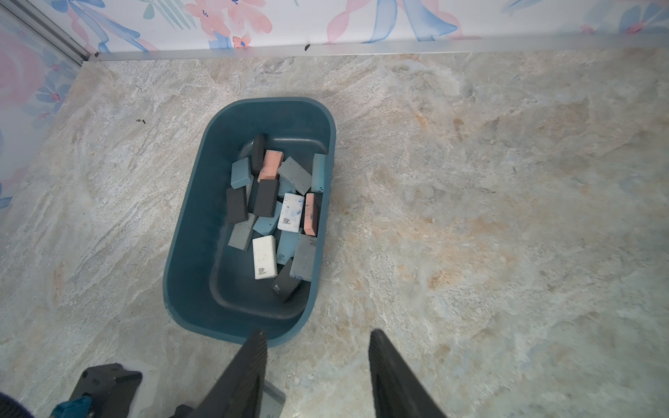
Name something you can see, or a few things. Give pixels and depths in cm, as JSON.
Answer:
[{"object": "teal box", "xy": [196, 235], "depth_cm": 27.6}]

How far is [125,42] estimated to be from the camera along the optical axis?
19.23 inches

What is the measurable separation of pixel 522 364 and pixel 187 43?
66.1 centimetres

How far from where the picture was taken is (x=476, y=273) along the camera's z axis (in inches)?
9.52

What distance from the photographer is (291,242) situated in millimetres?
279

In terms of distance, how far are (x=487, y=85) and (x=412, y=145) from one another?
12.1 centimetres

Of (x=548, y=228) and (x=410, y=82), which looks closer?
(x=548, y=228)

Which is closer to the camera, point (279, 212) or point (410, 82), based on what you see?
point (279, 212)

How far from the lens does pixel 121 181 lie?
385 millimetres

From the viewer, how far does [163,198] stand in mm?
356

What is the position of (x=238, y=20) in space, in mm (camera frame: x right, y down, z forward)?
(-134, -293, 391)

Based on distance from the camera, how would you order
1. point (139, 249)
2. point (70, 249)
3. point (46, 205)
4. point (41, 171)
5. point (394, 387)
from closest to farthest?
point (394, 387) < point (139, 249) < point (70, 249) < point (46, 205) < point (41, 171)

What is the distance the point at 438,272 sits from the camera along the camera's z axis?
0.818ft

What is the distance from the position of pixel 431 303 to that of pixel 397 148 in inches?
6.81

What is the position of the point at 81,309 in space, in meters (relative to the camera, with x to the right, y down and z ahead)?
(-0.337, 0.133, 0.333)

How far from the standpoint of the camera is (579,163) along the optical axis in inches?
9.84

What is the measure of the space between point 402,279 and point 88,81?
2.259ft

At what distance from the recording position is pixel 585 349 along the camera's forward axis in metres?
0.21
